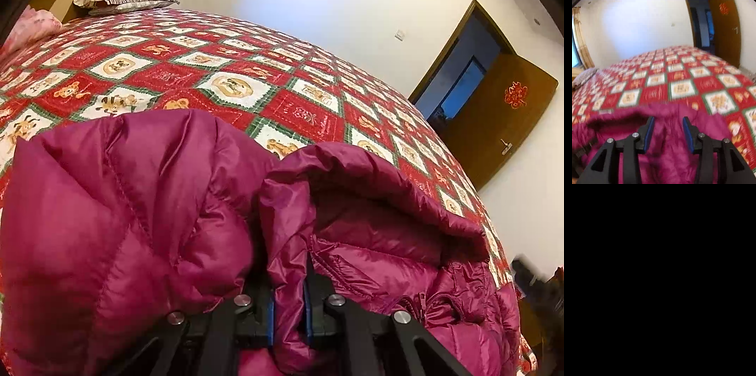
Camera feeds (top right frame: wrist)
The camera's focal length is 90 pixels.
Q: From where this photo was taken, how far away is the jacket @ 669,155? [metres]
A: 0.122 metres
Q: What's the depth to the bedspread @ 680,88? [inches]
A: 11.4 inches
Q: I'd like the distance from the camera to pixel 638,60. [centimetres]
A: 78.5 centimetres
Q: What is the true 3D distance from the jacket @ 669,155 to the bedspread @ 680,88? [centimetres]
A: 21.4 centimetres
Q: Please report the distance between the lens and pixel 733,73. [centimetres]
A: 29.1 centimetres
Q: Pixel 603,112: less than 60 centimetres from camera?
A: Yes
